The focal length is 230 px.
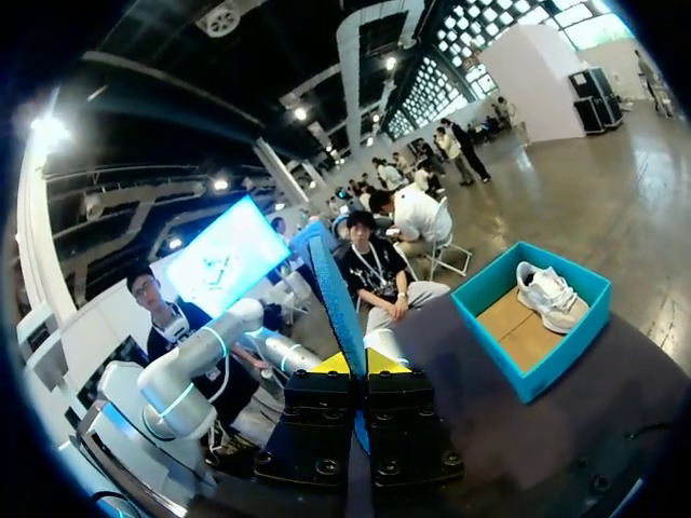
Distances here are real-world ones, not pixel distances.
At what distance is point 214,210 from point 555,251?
290.10 inches

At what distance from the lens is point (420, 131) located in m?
6.19

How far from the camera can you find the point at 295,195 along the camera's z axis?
6304 mm

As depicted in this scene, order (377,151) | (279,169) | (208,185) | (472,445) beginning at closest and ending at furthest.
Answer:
(472,445), (208,185), (279,169), (377,151)

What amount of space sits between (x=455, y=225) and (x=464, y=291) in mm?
3031

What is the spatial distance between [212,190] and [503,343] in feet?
22.86

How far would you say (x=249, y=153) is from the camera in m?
5.63

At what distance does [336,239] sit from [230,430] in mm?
2774

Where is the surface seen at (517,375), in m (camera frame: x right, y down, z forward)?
(0.292, 0.204, 0.313)

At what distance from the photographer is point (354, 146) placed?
6.59m

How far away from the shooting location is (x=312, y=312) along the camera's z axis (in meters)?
4.09

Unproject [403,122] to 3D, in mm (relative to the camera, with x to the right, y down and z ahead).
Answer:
(1366, -4621, 6216)

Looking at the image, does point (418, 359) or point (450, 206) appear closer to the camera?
point (418, 359)

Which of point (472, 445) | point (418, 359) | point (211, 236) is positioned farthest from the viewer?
point (211, 236)

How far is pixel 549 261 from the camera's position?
46.7 cm

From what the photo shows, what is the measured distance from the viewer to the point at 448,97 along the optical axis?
5.11m

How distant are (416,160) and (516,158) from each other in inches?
122.29

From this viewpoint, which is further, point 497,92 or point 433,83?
point 433,83

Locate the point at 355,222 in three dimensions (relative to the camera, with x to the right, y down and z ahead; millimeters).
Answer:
(-35, -290, 1531)

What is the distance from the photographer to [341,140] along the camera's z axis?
651.5 cm

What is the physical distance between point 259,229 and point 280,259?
0.31 meters

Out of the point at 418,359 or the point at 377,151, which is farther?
the point at 377,151

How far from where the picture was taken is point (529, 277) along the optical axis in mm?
521
